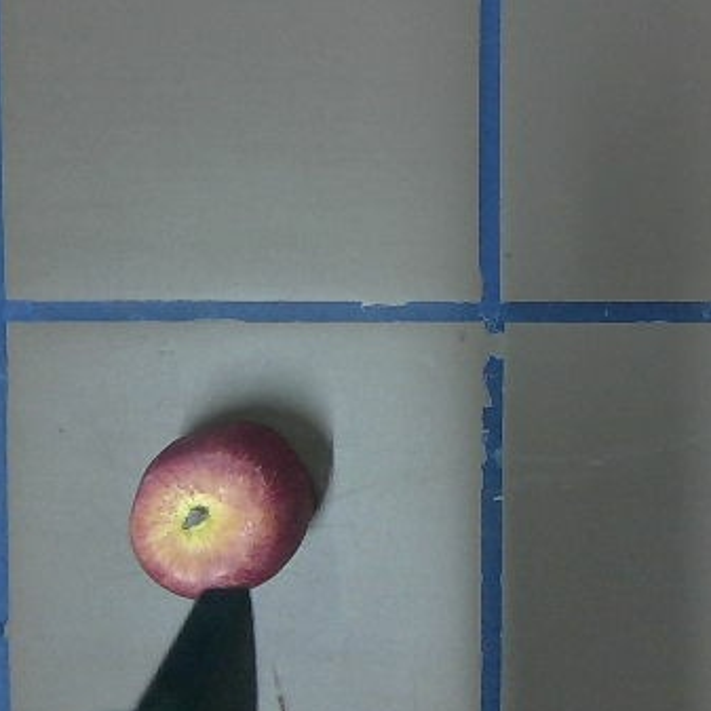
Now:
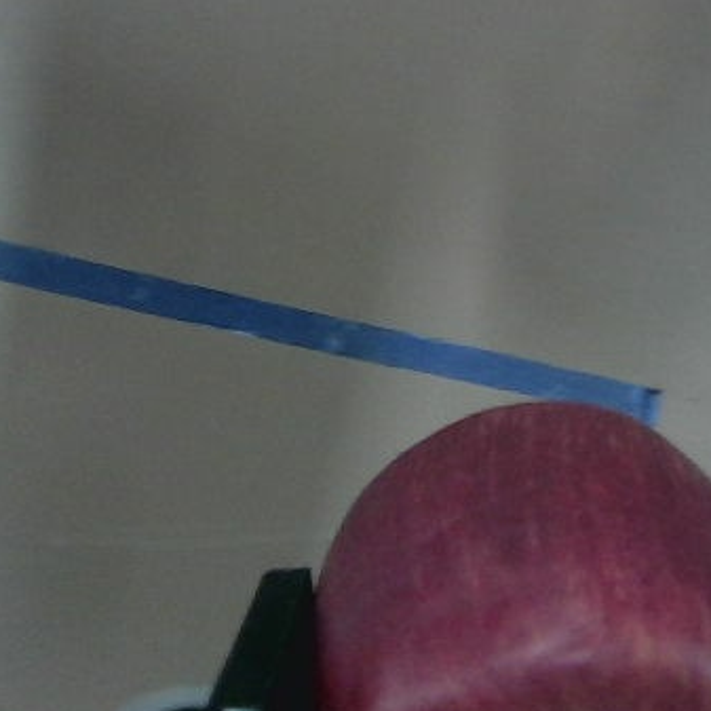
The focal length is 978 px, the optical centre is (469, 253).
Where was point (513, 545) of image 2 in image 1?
moved
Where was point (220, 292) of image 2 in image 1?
[643, 302]
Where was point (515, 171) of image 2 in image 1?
out of view
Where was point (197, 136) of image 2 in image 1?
[615, 227]
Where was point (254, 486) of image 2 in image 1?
[684, 407]
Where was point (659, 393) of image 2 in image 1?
out of view
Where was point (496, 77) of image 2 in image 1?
out of view
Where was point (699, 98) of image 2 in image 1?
out of view
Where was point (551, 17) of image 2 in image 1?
out of view
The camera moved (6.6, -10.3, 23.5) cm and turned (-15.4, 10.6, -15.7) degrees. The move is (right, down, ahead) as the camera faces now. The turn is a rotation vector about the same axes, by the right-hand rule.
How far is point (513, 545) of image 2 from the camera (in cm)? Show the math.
In image 1: it moved, so can't triangulate
Depth by eye: about 12.0 cm
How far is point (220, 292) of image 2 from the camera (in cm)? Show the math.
In image 1: (643, 302)
Lens distortion: small
Without the rotation = (643, 302) rotated by (15.4, -10.6, 15.7) degrees = (479, 61)
Shift in x = 479 - 220 = 259 px
Pixels from centre = 479 - 469 = 10 px
Depth = (focal length * move right - pixels from centre * move ahead) / shift = (978 * 6.6 - 10 * 23.5) / 259 = (6454.8 - 235) / 259 = 6219.8 / 259 = 24.0 cm
